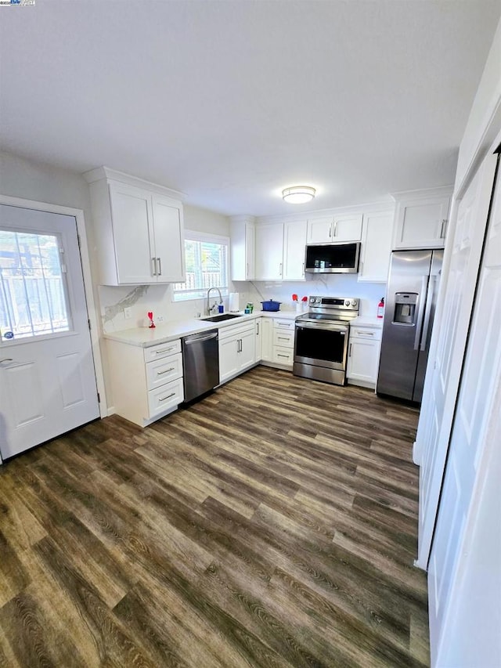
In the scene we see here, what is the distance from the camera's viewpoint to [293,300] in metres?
4.56

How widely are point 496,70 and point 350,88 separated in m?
0.65

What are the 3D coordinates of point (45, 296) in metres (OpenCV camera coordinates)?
(-1.84, -0.34, 2.42)

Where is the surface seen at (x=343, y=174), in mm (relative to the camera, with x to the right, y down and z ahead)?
(867, -1493, 2506)

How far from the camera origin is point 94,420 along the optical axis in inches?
114

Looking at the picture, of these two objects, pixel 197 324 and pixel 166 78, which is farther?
pixel 197 324

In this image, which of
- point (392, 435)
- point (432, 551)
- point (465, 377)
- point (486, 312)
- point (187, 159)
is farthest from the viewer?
point (392, 435)

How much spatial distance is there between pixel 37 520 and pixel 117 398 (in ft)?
4.41

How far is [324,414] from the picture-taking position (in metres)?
3.05

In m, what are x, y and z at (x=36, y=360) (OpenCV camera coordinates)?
(-1.92, 0.24, 2.41)

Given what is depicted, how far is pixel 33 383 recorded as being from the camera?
7.88 ft

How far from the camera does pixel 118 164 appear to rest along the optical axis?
233 centimetres

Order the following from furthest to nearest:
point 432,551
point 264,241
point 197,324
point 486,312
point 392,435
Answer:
point 264,241 > point 197,324 > point 392,435 > point 432,551 > point 486,312

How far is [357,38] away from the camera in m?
1.09

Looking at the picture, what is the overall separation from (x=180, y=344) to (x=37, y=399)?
1369 mm

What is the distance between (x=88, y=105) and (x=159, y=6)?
0.82m

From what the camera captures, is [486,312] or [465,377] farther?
[465,377]

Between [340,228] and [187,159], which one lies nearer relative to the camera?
[187,159]

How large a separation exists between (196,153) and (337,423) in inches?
112

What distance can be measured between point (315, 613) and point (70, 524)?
154 centimetres

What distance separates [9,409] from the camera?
2.27 m

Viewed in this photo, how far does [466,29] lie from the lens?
1.04 m

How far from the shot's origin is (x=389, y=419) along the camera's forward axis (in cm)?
296
